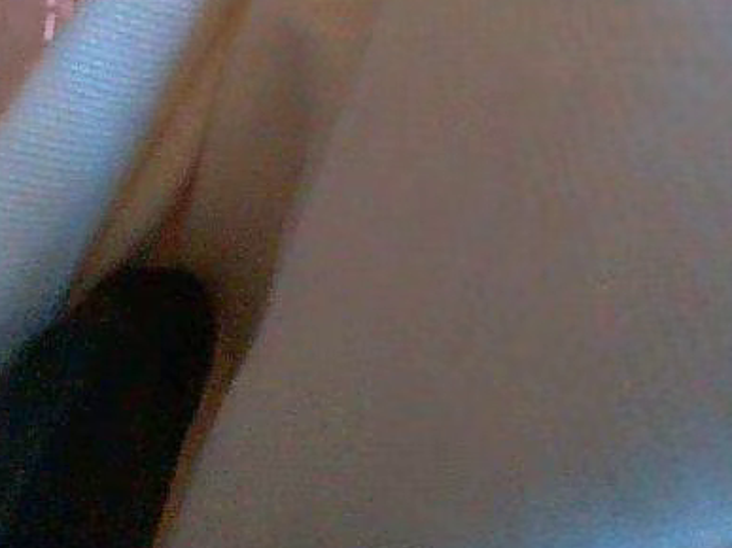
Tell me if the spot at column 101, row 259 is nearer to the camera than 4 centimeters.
No.
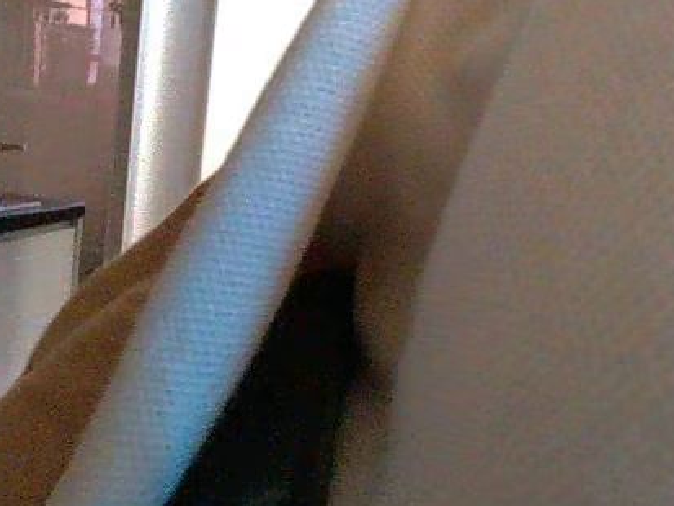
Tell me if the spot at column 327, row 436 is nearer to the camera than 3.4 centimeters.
No.
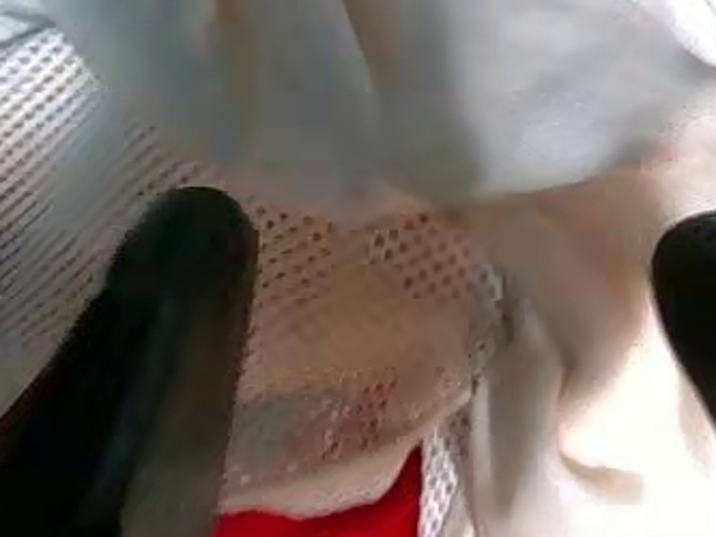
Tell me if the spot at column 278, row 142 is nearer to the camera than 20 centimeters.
Yes.
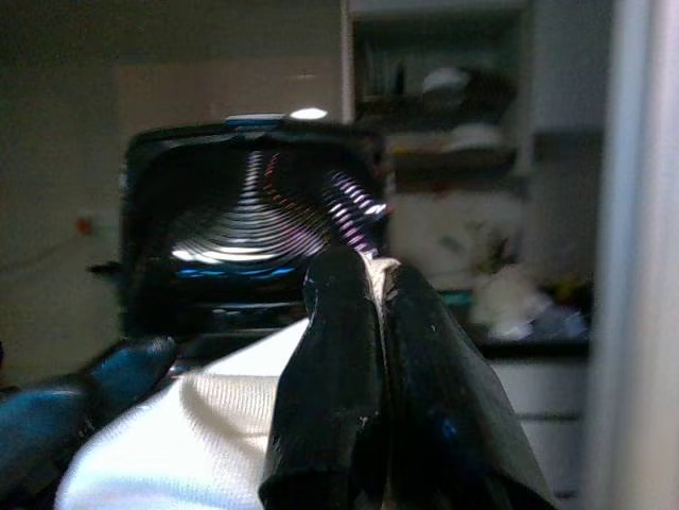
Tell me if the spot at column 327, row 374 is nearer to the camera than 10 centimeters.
Yes.
